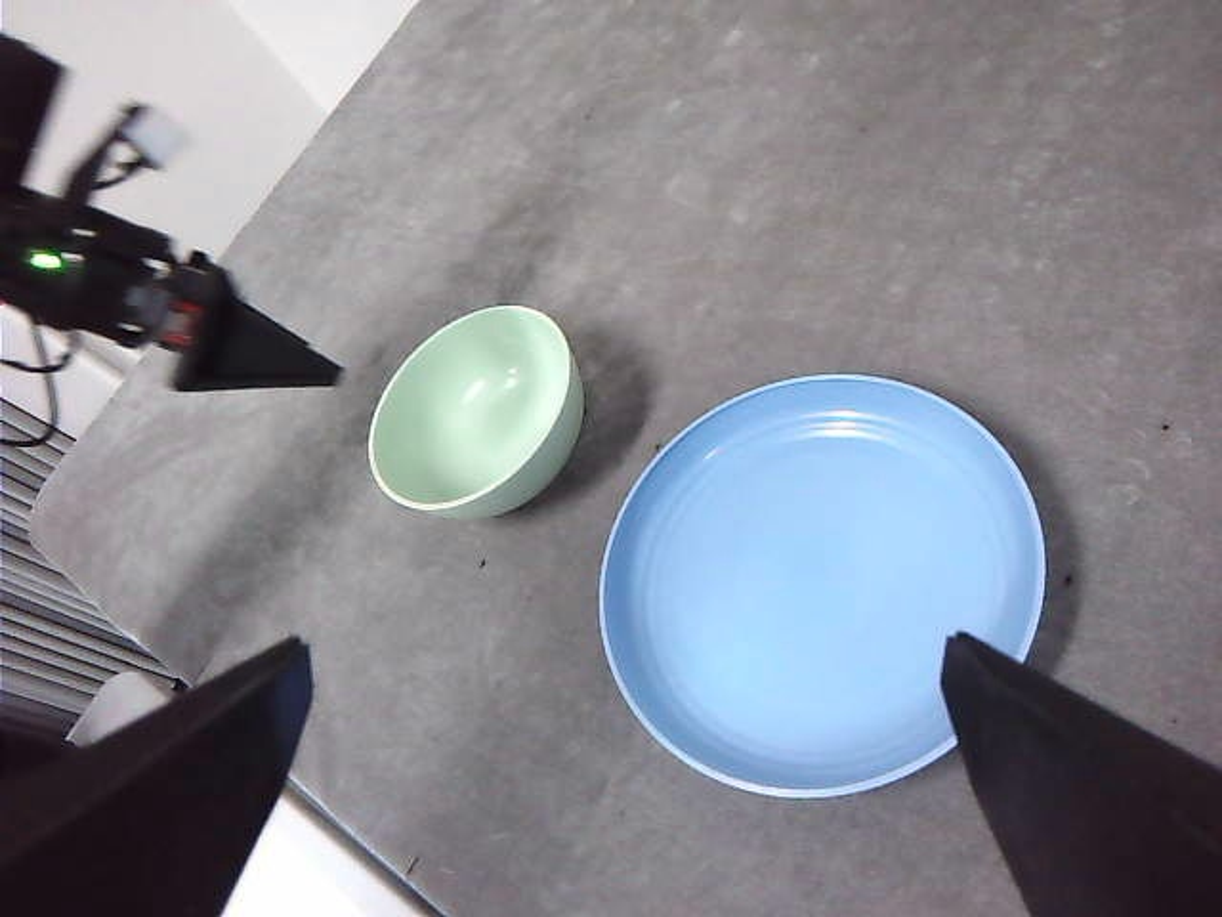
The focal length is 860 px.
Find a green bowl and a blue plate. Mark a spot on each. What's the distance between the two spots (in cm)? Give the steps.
Green bowl: at (474, 413), depth ≈ 55.8 cm
Blue plate: at (825, 579), depth ≈ 40.0 cm
Difference across the image ≈ 20.9 cm
Depth difference = 55.8 - 40.0 = 15.8 cm
Straight-line distance = sqrt(difference across the image^2 + depth difference^2) = sqrt(20.9^2 + 15.8^2) = 26.2 cm
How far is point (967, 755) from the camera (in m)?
0.114
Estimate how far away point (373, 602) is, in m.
0.516
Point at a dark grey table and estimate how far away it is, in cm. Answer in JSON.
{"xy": [804, 209], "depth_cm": 51.9}
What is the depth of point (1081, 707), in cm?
9.7
